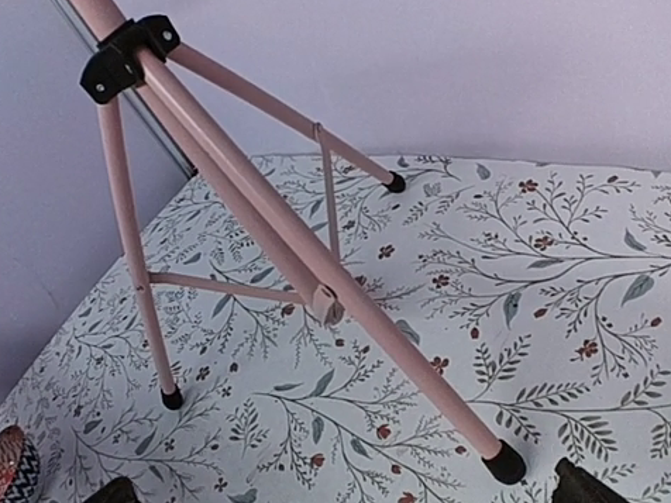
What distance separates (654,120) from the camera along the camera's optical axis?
0.333 meters

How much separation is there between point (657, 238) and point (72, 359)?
0.698 m

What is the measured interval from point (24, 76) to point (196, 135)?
665 mm

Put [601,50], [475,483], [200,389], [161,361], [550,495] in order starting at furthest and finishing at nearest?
1. [200,389]
2. [161,361]
3. [601,50]
4. [475,483]
5. [550,495]

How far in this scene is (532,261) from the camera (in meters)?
0.355

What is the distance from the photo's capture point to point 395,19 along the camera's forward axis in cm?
41.7

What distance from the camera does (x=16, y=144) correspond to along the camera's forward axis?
2.170 feet

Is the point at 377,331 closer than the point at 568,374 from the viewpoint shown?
Yes

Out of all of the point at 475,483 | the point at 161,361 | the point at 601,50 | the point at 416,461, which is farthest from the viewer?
the point at 161,361

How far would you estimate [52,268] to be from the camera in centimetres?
73.8

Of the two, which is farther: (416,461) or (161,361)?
(161,361)

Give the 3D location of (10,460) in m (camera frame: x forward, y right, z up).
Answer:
(0.458, -0.400, -0.253)

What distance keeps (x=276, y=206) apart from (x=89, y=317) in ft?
1.874

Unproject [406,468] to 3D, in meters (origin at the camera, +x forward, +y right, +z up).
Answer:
(0.287, 0.046, -0.140)

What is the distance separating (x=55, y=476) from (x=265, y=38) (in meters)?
0.568

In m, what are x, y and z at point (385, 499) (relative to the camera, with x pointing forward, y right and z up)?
(0.278, 0.032, -0.158)

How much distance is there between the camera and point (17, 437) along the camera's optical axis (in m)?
0.454

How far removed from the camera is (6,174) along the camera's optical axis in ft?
2.153

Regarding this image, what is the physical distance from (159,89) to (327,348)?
0.253 metres

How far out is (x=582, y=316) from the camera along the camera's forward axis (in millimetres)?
300

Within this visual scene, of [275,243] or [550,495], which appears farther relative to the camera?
[275,243]

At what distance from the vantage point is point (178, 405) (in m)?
0.425

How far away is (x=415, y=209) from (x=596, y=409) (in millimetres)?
271
